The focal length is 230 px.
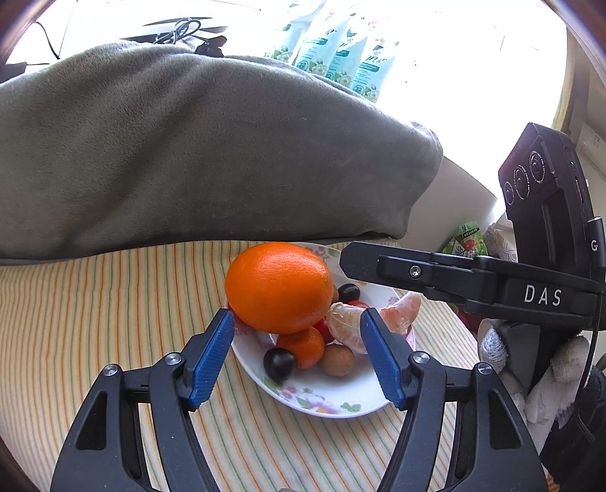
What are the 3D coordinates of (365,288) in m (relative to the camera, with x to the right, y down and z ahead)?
(0.073, 0.041, 0.244)

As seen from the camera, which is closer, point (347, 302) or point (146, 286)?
point (146, 286)

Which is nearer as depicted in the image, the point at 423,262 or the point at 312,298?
the point at 423,262

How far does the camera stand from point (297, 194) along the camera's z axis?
0.798ft

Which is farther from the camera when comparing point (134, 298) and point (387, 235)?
point (387, 235)

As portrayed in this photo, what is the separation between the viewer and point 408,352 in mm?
76

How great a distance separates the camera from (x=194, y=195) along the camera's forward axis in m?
0.19

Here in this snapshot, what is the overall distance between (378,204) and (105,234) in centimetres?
32.5

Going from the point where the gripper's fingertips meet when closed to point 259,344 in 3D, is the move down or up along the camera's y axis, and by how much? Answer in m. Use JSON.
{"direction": "down", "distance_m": 0.034}

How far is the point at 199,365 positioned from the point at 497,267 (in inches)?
4.22

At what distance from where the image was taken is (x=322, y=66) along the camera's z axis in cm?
29.6

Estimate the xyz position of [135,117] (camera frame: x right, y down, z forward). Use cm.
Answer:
(-11.5, -9.4, 11.3)

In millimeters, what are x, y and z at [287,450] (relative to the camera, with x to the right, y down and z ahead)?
(-8, 140, 118)

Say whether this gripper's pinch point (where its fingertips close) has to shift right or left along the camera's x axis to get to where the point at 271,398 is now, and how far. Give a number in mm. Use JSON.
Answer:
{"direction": "left", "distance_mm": 20}

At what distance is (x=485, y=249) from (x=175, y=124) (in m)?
0.76

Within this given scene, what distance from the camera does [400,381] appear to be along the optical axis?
2.51 inches

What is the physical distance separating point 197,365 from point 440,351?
275 mm

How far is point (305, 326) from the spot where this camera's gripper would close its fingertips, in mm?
30

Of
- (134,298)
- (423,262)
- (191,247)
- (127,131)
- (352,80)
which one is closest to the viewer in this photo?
(423,262)

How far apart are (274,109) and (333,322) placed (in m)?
0.18

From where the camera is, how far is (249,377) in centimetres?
15.6

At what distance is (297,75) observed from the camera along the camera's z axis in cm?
16.1

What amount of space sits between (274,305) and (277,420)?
0.296 ft

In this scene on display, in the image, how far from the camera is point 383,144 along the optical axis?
9.50 inches

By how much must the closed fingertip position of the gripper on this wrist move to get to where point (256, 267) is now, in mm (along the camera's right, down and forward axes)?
(-25, -25, 11)

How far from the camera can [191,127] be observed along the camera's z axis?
148mm

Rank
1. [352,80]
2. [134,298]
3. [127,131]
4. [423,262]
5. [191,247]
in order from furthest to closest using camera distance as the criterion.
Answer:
[352,80] → [191,247] → [134,298] → [127,131] → [423,262]
